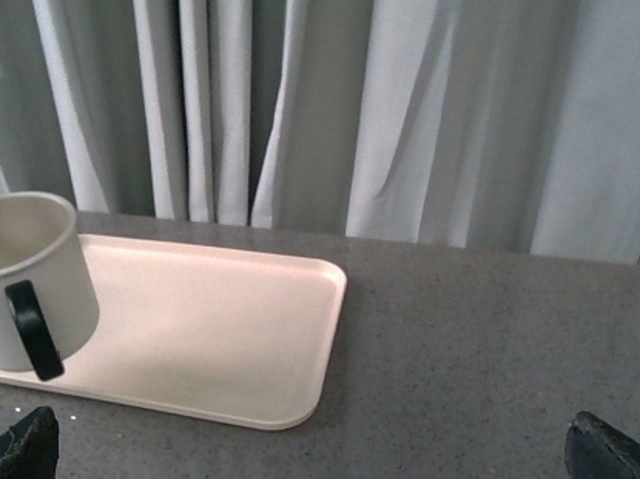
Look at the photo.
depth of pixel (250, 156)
Close to 66.1 cm.

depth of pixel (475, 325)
Close to 54.2 cm.

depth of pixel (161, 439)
Close to 40.4 cm.

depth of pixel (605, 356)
Close to 51.0 cm.

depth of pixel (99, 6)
Close to 62.5 cm.

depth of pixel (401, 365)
Close to 48.7 cm.

